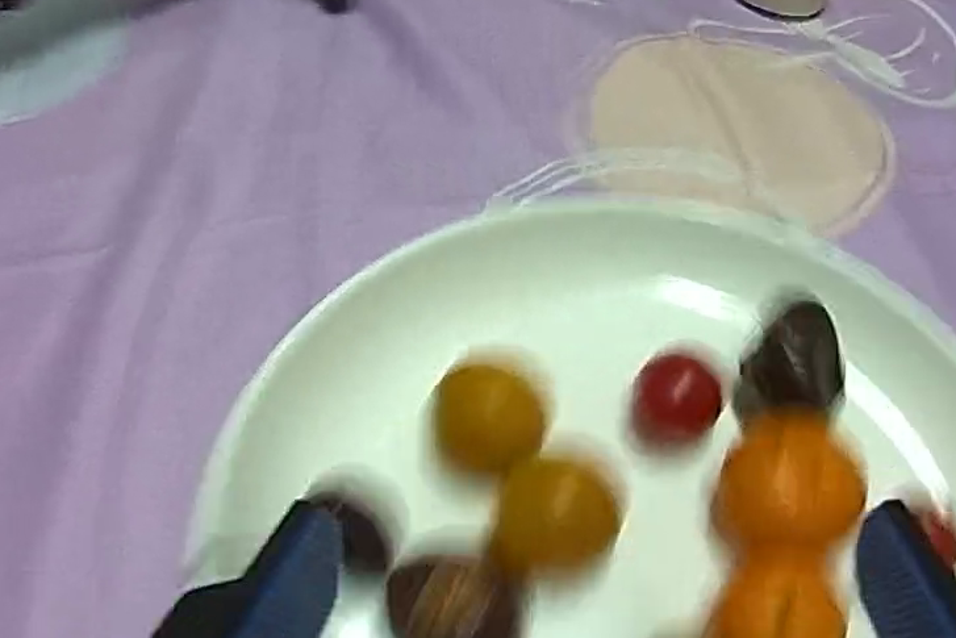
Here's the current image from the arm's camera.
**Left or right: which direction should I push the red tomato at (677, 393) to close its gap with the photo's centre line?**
left

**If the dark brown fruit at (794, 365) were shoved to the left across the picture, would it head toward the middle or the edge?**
the middle

